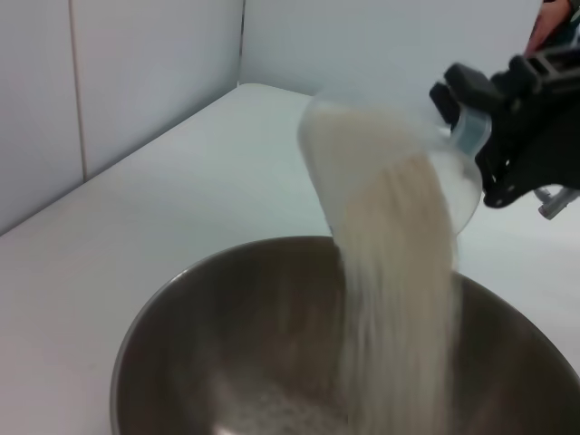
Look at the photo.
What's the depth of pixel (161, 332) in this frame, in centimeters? Around 28.3 cm.
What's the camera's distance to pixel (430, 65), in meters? Estimated at 0.753 m.
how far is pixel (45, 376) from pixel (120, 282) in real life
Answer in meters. Around 0.096 m, point to point.
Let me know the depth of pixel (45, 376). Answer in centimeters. The depth is 34.7 cm.
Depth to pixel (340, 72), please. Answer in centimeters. Maybe 80.3 cm.
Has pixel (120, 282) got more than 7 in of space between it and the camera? yes
